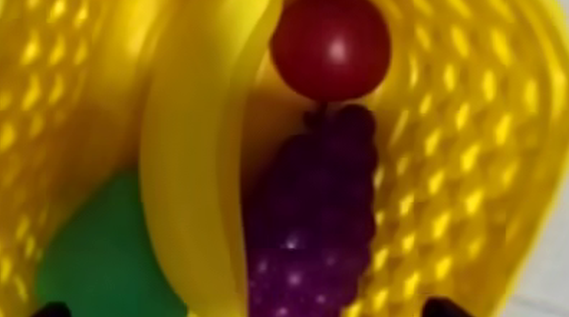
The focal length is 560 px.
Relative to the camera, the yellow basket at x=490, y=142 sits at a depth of 20 cm.
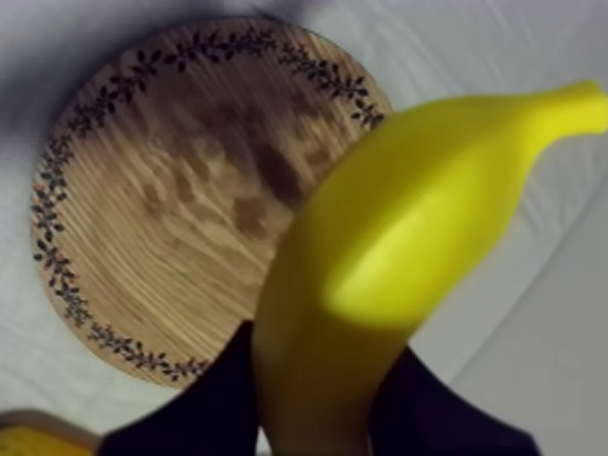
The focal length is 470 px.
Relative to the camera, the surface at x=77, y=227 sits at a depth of 30 cm.
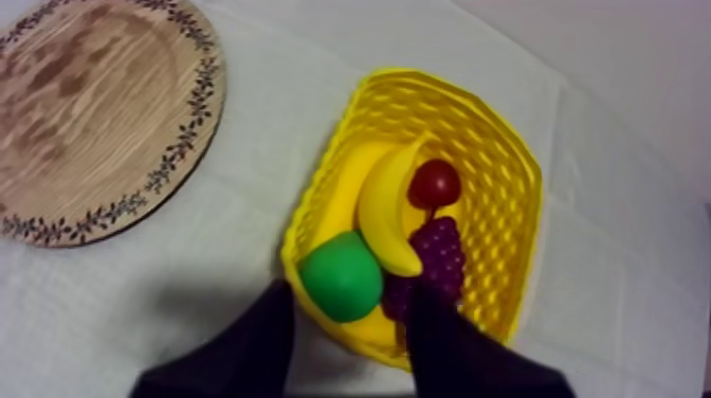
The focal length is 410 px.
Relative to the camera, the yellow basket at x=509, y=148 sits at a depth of 34 cm.
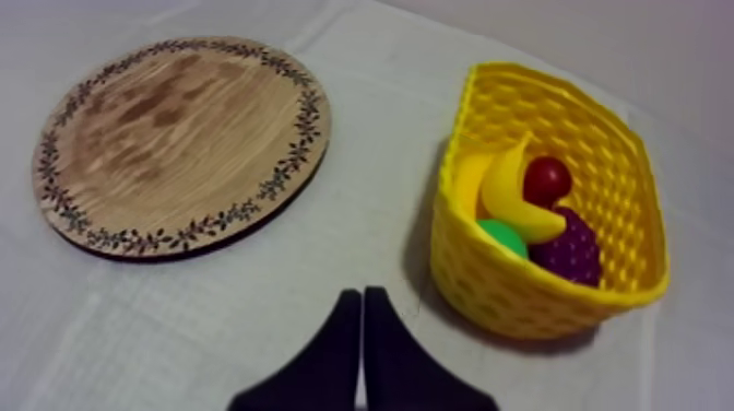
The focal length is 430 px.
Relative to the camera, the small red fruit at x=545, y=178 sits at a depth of 36 cm.
